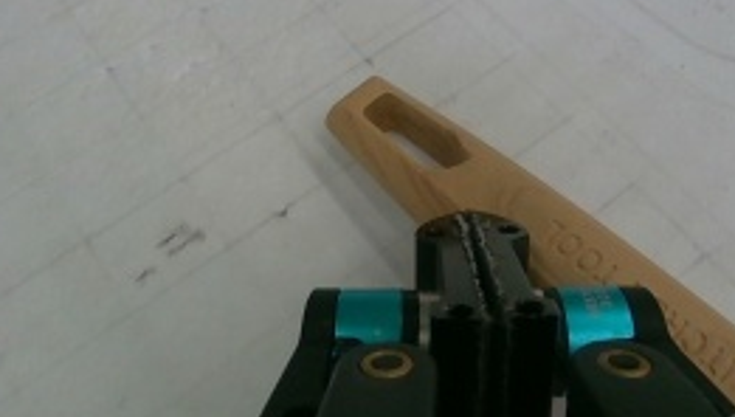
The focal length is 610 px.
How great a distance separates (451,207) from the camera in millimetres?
103

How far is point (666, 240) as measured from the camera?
0.376 ft

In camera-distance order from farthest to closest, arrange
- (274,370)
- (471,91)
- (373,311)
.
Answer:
(471,91) → (274,370) → (373,311)

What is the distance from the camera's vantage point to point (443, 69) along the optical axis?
0.441ft

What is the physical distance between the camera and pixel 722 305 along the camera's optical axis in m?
0.108

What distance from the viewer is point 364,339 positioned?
79 millimetres

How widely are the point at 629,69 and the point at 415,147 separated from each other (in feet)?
0.164

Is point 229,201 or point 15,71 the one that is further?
point 15,71

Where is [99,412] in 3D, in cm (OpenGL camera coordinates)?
(-4.8, -3.7, -11.0)

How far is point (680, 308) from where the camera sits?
0.281 ft

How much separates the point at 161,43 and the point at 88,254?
52mm

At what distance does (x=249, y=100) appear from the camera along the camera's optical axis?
135 millimetres

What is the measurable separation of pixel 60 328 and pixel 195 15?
7.6 centimetres

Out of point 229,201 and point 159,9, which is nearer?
point 229,201

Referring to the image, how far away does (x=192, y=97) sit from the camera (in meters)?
0.137

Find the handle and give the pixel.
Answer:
(412, 142)

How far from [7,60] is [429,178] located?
107 millimetres

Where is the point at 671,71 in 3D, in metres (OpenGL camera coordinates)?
(0.066, 0.030, -0.130)
